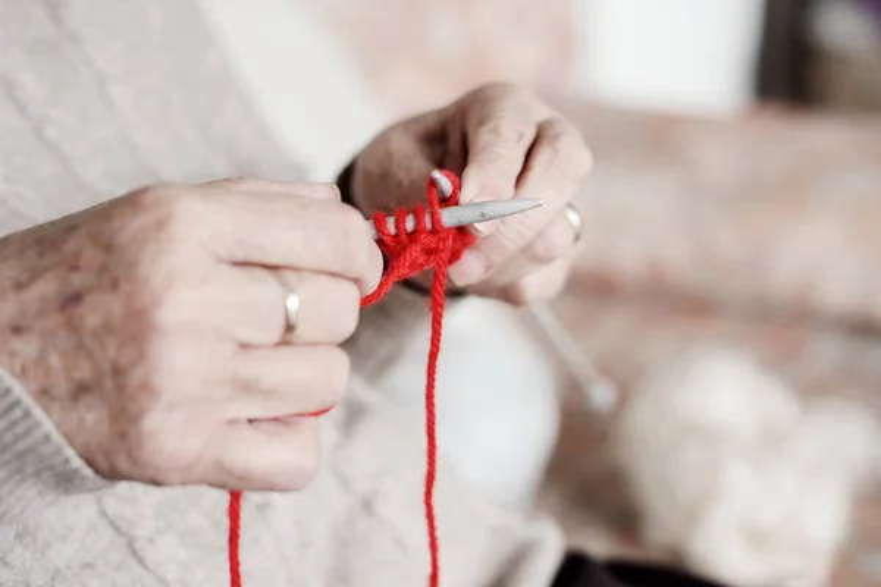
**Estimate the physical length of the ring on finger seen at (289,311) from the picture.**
2.0 cm

